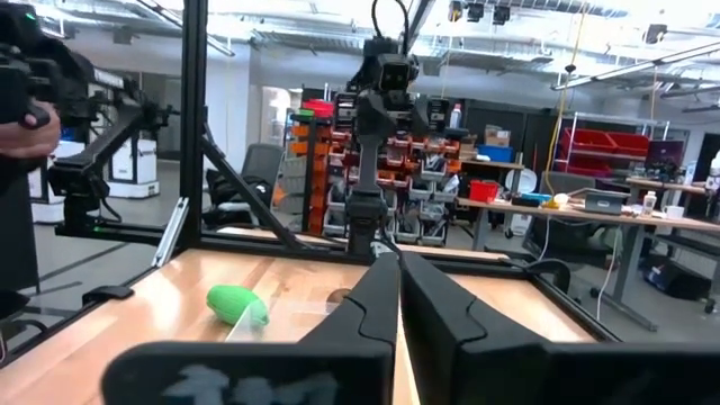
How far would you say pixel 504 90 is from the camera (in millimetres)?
4755

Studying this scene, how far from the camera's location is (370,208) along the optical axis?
2.418ft

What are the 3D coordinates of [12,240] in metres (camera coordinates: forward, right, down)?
(2.058, -1.995, 0.210)

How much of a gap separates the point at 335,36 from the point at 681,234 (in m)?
4.32

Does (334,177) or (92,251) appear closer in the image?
(334,177)

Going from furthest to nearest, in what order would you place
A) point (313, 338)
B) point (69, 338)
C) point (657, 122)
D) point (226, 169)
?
point (657, 122)
point (226, 169)
point (69, 338)
point (313, 338)

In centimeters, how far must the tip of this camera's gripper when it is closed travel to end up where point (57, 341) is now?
49.5

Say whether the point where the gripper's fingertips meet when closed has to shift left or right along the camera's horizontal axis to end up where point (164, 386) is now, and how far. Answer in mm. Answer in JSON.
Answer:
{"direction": "left", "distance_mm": 30}

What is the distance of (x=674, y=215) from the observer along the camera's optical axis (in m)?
2.48

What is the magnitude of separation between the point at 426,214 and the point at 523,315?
1710 millimetres

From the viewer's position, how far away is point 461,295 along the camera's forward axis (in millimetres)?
74

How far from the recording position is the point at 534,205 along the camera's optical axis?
239.7cm

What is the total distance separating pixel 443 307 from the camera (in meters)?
0.07

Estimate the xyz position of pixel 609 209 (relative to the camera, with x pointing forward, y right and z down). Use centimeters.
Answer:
(234.4, 161.0, 4.2)

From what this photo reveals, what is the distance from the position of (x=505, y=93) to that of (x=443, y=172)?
3.12 meters

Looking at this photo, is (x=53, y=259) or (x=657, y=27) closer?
(x=53, y=259)

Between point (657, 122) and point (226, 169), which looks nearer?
point (226, 169)

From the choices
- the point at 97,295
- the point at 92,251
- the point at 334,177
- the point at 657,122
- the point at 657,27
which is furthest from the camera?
the point at 657,122

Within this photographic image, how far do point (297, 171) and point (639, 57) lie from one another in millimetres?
4391

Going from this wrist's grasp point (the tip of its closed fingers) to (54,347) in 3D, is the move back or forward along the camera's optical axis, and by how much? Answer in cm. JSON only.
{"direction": "forward", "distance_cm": 29.5}

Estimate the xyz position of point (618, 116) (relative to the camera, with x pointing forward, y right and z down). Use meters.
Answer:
(4.630, 3.299, -1.119)

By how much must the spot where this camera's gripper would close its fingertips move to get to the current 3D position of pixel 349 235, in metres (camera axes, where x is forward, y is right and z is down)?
(0.661, -0.037, 0.050)

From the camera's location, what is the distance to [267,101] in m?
4.92

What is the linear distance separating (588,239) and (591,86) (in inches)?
111.48

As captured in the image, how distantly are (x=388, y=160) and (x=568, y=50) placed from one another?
12.123 ft

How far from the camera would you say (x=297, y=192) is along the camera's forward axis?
9.217 feet

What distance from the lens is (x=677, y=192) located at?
3227mm
